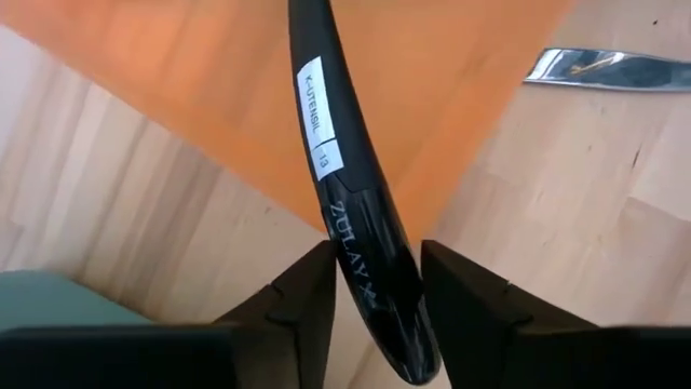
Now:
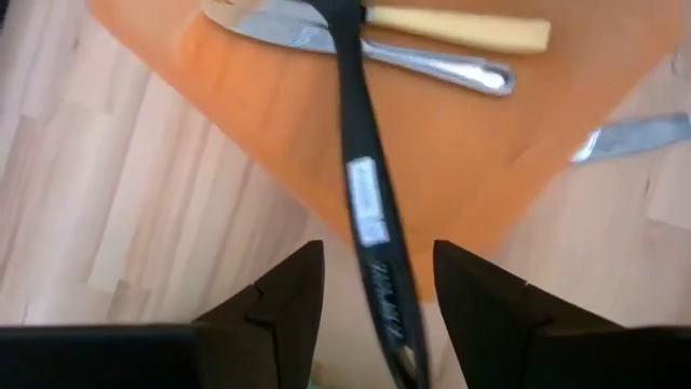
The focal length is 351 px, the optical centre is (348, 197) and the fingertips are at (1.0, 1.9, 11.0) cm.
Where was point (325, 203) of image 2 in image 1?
[243, 157]
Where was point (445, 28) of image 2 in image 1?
out of view
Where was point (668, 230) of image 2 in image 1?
[651, 214]
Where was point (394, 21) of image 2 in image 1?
out of view
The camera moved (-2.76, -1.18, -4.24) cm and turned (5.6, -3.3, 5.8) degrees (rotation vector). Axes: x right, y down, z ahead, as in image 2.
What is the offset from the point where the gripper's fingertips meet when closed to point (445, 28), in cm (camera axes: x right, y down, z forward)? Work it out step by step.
Match in image 1: out of view, so can't triangulate
Estimated depth ~ 22.0 cm
Right of the camera = (x - centre x) * depth / focal length = (445 - 348) * 22.0 / 351 = 6.1 cm
Down from the camera = (y - centre y) * depth / focal length = (28 - 197) * 22.0 / 351 = -10.6 cm
From the fingertips = (right, down, depth) - fingertips = (6.1, -10.6, 22.0) - (1.0, 1.9, 11.0) = (5.1, -12.5, 11.0) cm
Would closing now pinch that exact spot? no
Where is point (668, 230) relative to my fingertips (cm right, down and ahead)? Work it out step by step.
Match in image 1: (651, 214)
Lens distortion: small
With the camera's turn undone = (651, 214) rotated by (-5.6, 3.3, -5.8) degrees = (692, 217)
Shift in x = 692 - 668 = 24 px
Pixels from centre = 692 - 348 = 344 px
Depth = (focal length * move right - pixels from centre * move ahead) / shift = (351 * (-2.76) - 344 * (-4.24)) / 24 = (-968.76 - (-1458.56)) / 24 = 489.8 / 24 = 20.4 cm
Right of the camera ~ 18.9 cm
Down from the camera ~ 2.0 cm
From the fingertips = (right, down, depth) - fingertips = (18.9, 2.0, 20.4) - (1.0, 1.9, 11.0) = (17.9, 0.1, 9.4) cm
Would closing now pinch that exact spot? no
